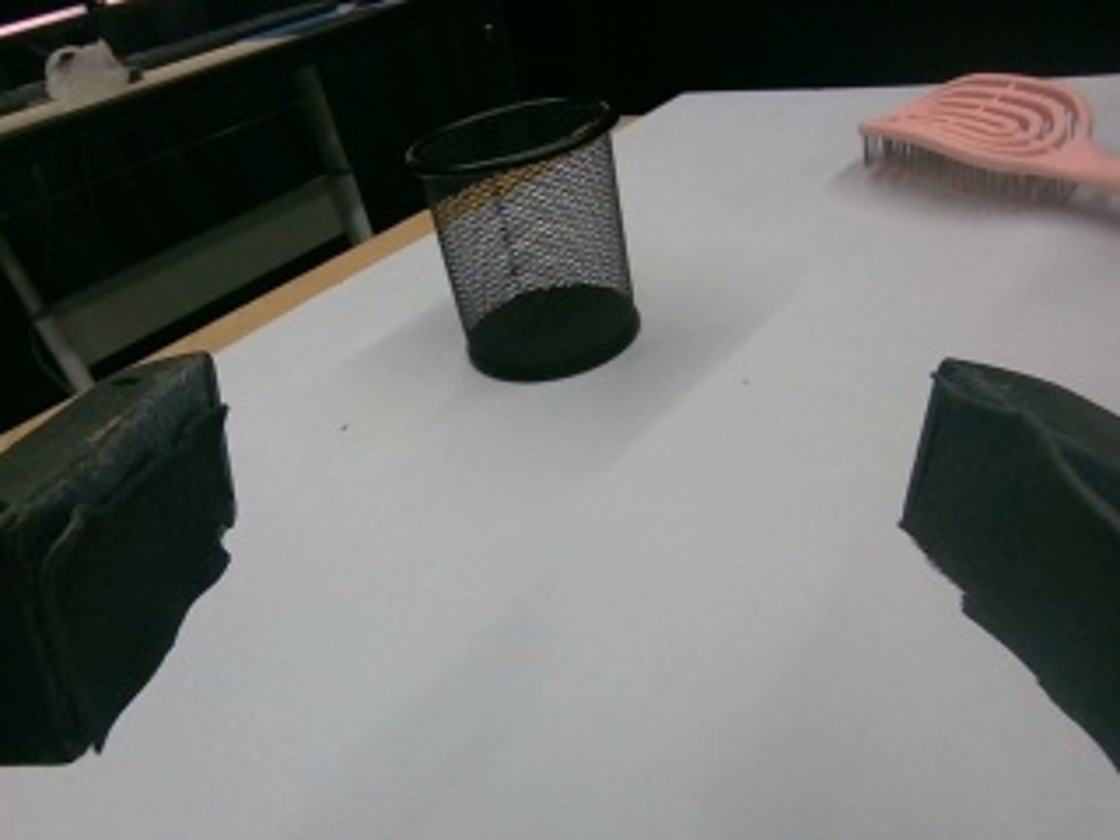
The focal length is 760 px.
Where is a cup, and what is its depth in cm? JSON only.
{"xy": [533, 236], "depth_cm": 30.0}
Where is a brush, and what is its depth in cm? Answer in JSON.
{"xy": [1002, 131], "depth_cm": 38.6}
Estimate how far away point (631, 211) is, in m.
0.488
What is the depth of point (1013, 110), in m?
0.396
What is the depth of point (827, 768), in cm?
17.1
